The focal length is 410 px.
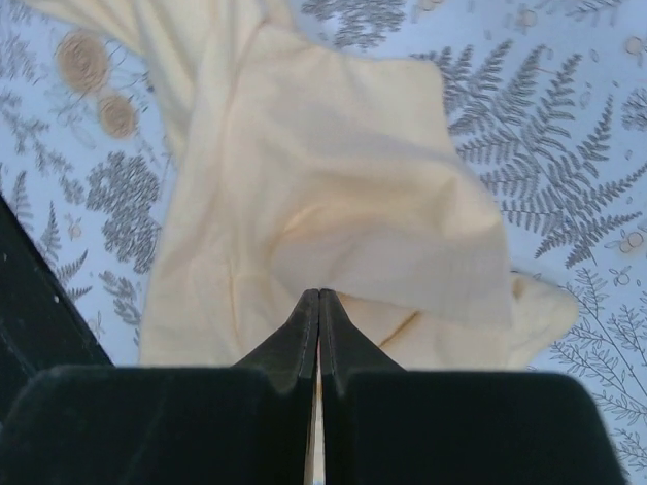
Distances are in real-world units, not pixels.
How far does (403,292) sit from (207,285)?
112mm

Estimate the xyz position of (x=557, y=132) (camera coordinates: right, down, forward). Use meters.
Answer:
(0.133, -0.063, 0.229)

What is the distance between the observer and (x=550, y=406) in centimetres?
3.2

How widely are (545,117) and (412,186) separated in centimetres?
9.8

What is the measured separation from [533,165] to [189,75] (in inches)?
7.78

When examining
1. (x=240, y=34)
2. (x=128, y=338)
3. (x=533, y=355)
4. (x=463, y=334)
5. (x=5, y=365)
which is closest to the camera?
(x=240, y=34)

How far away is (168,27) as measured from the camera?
0.200 metres

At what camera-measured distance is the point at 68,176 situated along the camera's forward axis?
286mm

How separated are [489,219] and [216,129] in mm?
139

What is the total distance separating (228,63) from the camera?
0.190 meters

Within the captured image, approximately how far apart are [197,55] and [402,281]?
0.148 m

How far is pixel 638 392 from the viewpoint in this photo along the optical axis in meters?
0.250

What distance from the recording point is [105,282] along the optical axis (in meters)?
0.298

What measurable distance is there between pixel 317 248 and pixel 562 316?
140 mm

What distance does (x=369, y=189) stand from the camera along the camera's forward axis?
0.202 meters

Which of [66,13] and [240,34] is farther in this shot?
[66,13]

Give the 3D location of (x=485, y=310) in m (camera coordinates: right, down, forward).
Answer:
(0.083, 0.035, 0.207)

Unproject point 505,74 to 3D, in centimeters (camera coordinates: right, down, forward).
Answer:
(10.3, -9.5, 22.7)

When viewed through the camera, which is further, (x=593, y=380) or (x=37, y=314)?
(x=37, y=314)

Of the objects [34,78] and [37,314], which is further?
[37,314]

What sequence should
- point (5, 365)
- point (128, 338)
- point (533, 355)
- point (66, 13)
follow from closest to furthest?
point (533, 355) < point (66, 13) < point (128, 338) < point (5, 365)

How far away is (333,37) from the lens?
239 mm

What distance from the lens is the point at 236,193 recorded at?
21.1 centimetres
